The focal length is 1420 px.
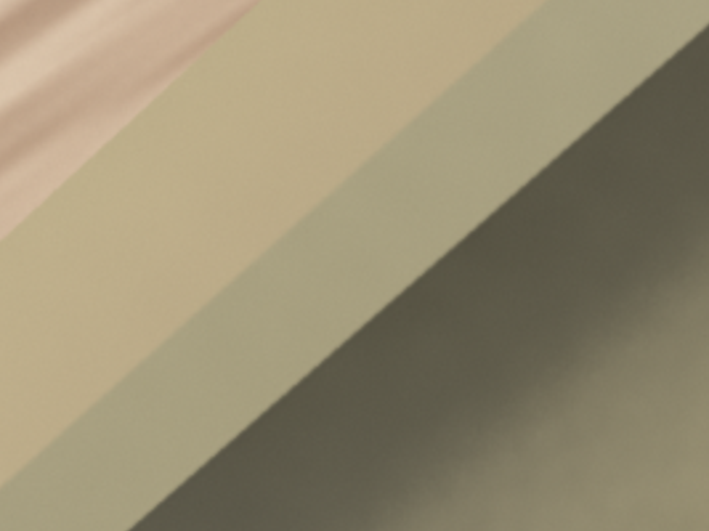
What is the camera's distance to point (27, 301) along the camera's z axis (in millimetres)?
110

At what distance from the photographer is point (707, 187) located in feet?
0.445

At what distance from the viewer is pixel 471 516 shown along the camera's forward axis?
0.147 m

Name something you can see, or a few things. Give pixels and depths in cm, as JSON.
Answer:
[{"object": "bin", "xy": [596, 396], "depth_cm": 14.3}]

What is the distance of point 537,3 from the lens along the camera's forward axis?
78 millimetres

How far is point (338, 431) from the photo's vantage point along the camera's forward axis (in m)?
0.141
